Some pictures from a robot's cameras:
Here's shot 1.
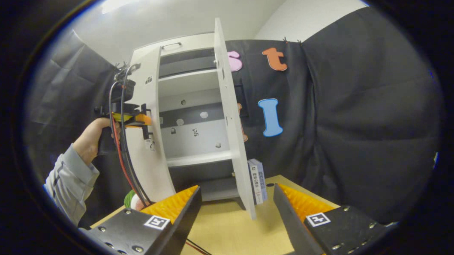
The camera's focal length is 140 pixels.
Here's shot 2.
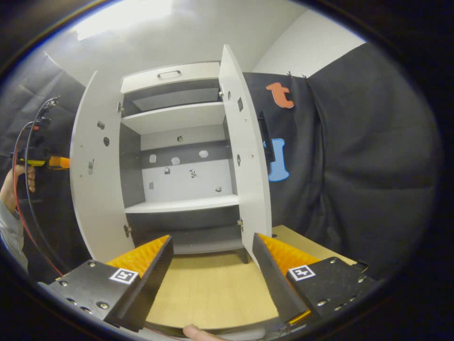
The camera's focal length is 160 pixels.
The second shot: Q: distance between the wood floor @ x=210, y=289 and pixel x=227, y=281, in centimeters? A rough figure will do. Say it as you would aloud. eight centimetres
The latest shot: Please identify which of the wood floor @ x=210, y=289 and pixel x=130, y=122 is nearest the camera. the wood floor @ x=210, y=289
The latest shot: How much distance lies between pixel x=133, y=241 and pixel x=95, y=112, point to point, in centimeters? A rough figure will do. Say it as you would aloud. sixty-four centimetres
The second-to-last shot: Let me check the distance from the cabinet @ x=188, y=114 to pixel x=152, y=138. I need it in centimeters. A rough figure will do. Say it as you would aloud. forty-seven centimetres
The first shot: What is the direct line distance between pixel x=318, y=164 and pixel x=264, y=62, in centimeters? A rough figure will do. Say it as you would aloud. one hundred ten centimetres
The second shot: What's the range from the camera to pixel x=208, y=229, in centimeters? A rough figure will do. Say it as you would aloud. eighty-one centimetres
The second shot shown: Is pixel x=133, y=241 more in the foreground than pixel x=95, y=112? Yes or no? no
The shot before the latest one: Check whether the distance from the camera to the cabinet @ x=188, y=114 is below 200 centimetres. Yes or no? yes
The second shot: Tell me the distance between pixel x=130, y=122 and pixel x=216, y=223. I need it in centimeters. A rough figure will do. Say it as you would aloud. seventy-nine centimetres
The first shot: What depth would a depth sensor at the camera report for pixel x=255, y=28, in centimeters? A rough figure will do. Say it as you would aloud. one hundred seventy-nine centimetres
